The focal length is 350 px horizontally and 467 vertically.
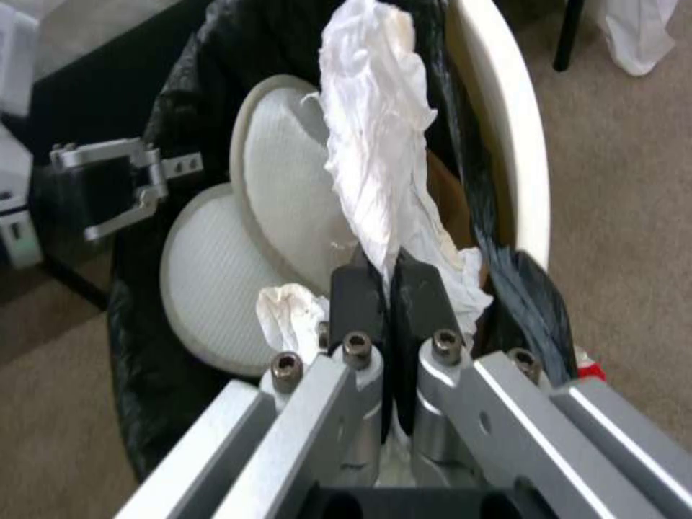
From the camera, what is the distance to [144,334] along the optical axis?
24.4 centimetres

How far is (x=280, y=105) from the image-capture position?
0.259 meters

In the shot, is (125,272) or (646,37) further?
(646,37)

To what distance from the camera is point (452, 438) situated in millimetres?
92

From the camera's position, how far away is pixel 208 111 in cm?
27.3

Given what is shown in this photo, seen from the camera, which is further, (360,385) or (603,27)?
(603,27)

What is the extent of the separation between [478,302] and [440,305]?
0.138 feet

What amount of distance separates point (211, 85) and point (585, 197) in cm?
56.0

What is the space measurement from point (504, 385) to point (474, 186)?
10.3 centimetres

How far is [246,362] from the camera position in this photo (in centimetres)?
27.7

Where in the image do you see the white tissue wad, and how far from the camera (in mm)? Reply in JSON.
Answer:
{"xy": [375, 130], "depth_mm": 117}

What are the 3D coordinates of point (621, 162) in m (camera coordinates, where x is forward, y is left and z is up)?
(0.559, -0.440, 0.119)

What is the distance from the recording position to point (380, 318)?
0.104m

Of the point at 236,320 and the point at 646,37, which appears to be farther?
the point at 646,37

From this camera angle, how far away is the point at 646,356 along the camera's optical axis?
0.452 metres

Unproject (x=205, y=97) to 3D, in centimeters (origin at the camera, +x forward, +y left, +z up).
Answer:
(26.7, 10.8, 9.4)

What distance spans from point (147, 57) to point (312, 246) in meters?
0.333

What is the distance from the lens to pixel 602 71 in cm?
63.4
